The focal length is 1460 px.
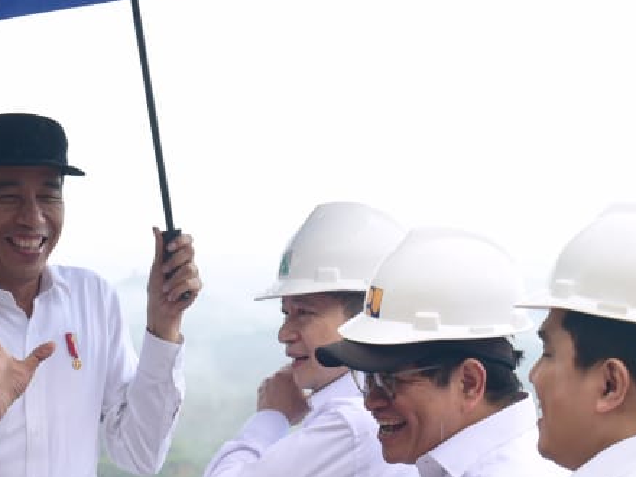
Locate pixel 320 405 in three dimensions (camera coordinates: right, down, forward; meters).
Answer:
(0.01, 0.38, 3.28)

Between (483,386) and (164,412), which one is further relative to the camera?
(164,412)

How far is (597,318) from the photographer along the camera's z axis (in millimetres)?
2239

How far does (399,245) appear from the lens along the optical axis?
2918mm

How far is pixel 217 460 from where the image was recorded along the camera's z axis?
333 centimetres

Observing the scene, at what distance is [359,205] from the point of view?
3.51m

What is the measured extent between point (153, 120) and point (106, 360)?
2.22 feet

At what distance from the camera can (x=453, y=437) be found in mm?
2795

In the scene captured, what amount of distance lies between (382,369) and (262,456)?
54 centimetres

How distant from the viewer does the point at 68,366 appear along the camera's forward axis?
3.80m

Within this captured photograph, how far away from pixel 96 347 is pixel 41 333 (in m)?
0.16

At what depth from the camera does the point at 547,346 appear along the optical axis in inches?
89.9

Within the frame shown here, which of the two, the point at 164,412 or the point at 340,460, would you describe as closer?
the point at 340,460

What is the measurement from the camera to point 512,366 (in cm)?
288

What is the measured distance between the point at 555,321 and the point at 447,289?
0.53m

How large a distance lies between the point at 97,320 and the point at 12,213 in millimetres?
411

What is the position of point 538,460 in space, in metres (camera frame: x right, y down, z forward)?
(0.41, 0.42, 2.74)

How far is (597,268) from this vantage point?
7.33 feet

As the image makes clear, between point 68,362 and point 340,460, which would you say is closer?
point 340,460

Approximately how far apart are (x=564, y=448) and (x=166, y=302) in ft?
5.72

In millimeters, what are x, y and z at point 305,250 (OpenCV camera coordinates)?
(-29, 30, 3427)
